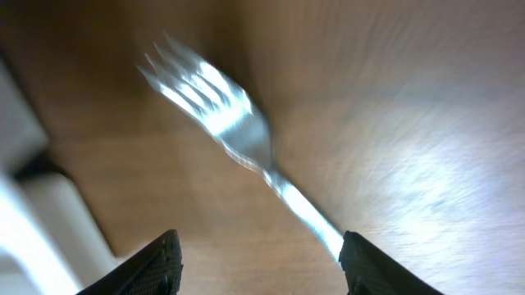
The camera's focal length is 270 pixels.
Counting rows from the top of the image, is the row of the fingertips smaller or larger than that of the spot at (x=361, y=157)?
larger

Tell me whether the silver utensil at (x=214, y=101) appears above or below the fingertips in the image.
above

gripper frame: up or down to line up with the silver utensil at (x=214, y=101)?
up

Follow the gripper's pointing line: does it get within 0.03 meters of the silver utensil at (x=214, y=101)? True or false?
false

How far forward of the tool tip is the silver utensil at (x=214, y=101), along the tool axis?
~5.3 centimeters

